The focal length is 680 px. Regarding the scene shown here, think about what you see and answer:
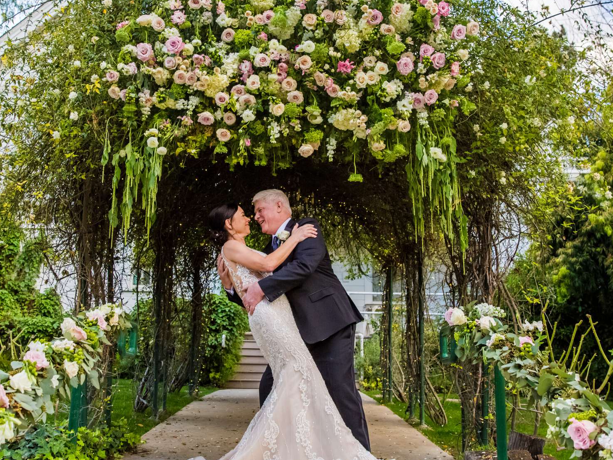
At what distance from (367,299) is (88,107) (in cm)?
1298

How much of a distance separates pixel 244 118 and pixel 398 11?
3.25 feet

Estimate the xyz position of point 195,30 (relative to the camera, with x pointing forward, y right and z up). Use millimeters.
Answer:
(3738, -619, 1113)

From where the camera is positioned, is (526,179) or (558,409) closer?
(558,409)

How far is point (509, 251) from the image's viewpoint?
498cm

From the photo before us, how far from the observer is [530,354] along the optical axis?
337 centimetres

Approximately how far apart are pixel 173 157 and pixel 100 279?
3.12 feet

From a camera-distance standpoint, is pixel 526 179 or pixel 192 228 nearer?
pixel 526 179

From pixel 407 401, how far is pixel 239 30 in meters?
5.74

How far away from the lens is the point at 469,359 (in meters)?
4.37

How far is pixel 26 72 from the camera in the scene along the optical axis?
4868 millimetres

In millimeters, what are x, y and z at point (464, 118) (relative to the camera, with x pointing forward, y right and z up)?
(4105, 945, 671)

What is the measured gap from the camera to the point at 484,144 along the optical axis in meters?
4.10

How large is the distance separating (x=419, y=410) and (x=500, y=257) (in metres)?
3.63

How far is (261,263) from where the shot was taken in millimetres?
4036

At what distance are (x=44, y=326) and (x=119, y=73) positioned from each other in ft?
23.3

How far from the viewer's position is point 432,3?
363 centimetres

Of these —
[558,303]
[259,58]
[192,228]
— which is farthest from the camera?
[558,303]

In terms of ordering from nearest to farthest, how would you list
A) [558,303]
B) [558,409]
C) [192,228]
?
[558,409], [192,228], [558,303]

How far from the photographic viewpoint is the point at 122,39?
367cm

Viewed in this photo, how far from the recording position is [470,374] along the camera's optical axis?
4609 mm

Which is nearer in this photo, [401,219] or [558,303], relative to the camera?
[401,219]

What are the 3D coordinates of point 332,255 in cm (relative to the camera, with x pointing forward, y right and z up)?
(955, 36, -35)
